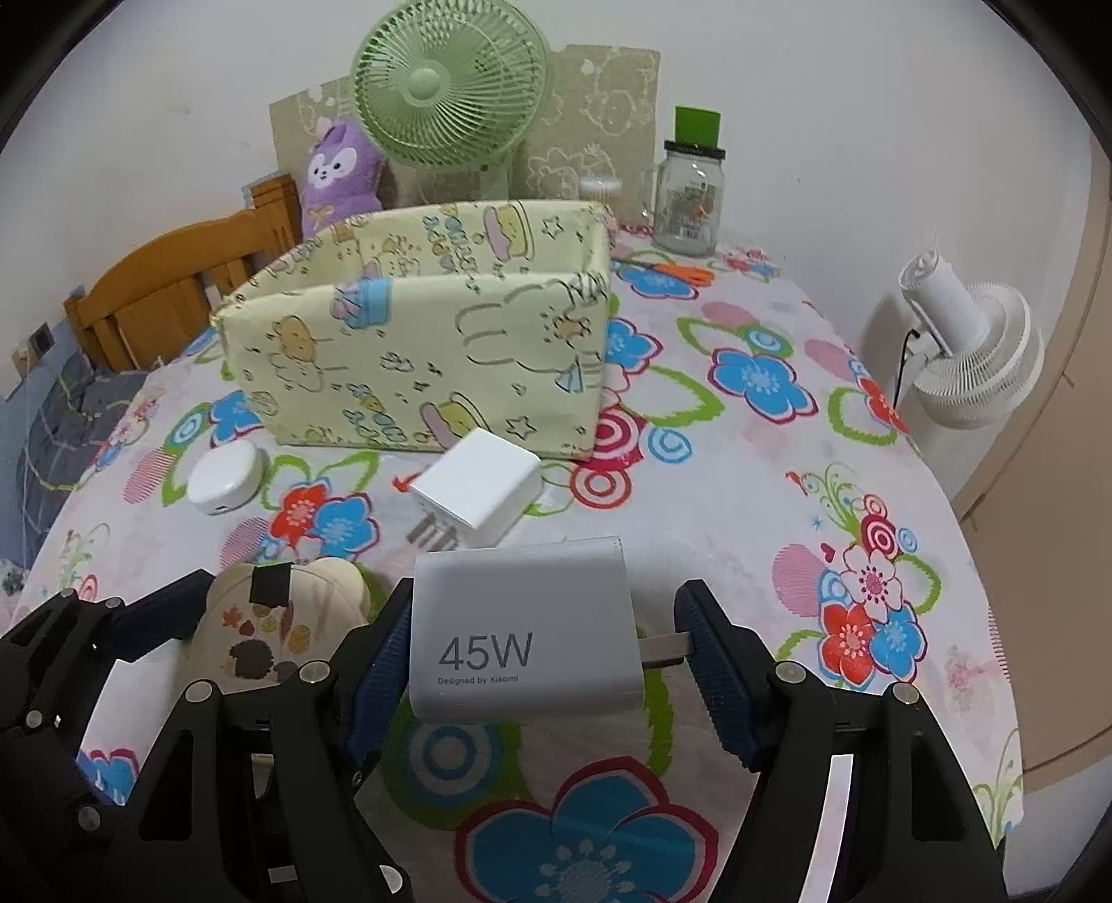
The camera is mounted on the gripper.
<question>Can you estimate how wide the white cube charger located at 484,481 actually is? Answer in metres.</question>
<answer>0.047 metres.</answer>
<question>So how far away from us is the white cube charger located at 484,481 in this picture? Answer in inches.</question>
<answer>6.9 inches.</answer>
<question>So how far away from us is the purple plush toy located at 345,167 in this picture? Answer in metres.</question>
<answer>0.411 metres.</answer>
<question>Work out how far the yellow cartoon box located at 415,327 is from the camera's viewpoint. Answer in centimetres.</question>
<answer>15.7 centimetres.</answer>
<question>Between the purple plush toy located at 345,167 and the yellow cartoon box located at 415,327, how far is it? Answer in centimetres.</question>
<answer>48.8 centimetres.</answer>
